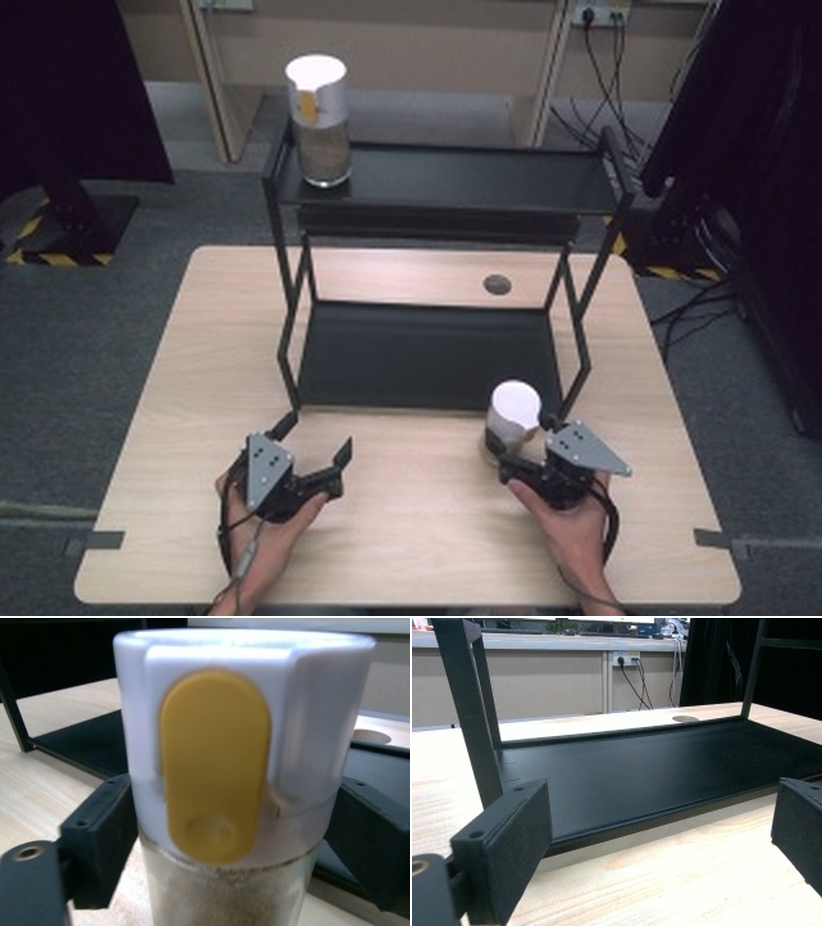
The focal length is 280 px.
Of the spot at (547, 893) and the spot at (751, 632), the one sitting further away is the spot at (751, 632).
Comparing the spot at (758, 781) and the spot at (607, 677), the more distant object is the spot at (607, 677).
Between the spot at (809, 702) and the spot at (754, 900), the lens is nearest to the spot at (754, 900).
